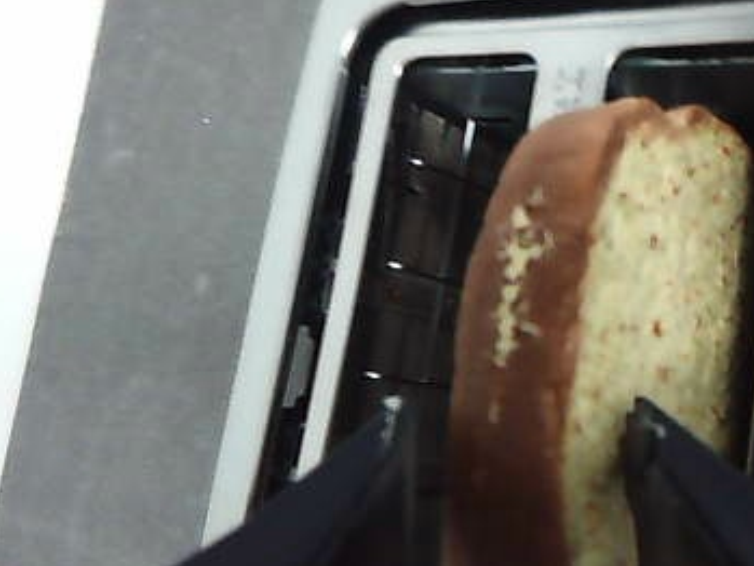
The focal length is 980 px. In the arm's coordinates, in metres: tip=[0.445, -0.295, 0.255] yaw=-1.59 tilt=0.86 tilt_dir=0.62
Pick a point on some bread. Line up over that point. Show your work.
Bread: at (603, 271)
Where the gripper would land: (529, 470)
Gap right in the image: about 0.008 m
Gap up in the image: about 0.026 m
Image right, in the arm's axes = (cos(yaw), sin(yaw)) = (cos(-1.59), sin(-1.59)) = (-0.019, -1.000)
Image up, in the arm's axes = (-sin(yaw), cos(yaw)) = (1.000, -0.019)
Move = gap right * image right + gap up * image up = 0.008 * (-0.019, -1.000) + 0.026 * (1.000, -0.019) = (0.026, -0.008) m
Target = tip + move = (0.445, -0.295) + (0.026, -0.008) = (0.471, -0.303) m
Length of the move = sqrt(0.026^2 + (-0.008)^2) = 0.027 m
Lined up before the move (within 0.02 m)? 0.027 >= 0.02, so no
